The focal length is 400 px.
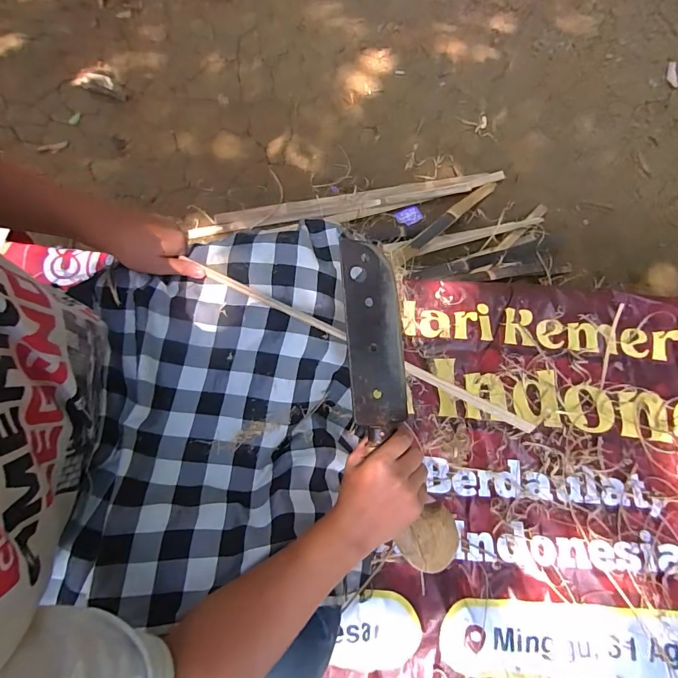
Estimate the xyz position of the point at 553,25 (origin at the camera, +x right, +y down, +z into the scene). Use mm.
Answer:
(783, -1149, 1551)

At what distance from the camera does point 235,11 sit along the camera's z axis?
1.54 m

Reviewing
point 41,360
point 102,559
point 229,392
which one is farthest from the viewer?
point 229,392

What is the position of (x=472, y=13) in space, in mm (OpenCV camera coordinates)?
(493, -1208, 1562)

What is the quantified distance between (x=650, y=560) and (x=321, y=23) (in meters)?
1.83

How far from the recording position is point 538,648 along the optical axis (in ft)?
1.88

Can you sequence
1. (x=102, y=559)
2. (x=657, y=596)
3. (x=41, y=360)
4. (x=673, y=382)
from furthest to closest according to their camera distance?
(x=673, y=382)
(x=657, y=596)
(x=102, y=559)
(x=41, y=360)

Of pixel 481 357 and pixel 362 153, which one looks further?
pixel 362 153

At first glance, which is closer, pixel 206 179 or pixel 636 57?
pixel 206 179

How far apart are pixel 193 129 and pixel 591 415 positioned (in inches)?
56.69

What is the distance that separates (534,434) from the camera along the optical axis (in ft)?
2.19

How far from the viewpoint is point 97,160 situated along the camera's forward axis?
52.18 inches

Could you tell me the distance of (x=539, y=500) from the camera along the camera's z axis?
640 millimetres

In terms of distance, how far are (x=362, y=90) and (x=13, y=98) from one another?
123.3 cm

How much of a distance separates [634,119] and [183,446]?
5.877ft

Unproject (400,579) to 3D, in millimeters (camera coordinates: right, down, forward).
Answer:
(89, 355, 583)

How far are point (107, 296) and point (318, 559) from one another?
400 mm

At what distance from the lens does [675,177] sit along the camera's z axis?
1.38 meters

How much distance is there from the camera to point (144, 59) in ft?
4.91

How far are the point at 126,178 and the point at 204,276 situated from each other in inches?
40.93

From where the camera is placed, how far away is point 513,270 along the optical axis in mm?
1159

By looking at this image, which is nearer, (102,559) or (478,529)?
(102,559)

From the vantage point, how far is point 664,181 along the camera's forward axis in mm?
1383
